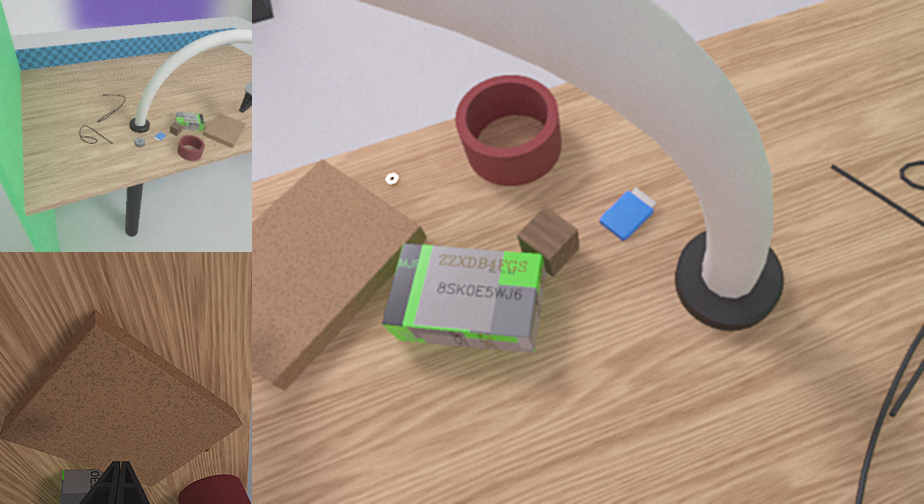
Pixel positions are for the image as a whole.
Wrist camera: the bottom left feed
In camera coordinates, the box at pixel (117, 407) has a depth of 0.209 m.
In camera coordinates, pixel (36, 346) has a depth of 0.193 m.
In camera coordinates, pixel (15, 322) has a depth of 0.180 m.
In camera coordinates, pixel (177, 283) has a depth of 0.173 m.
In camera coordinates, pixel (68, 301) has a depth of 0.174 m.
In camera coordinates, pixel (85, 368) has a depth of 0.181 m.
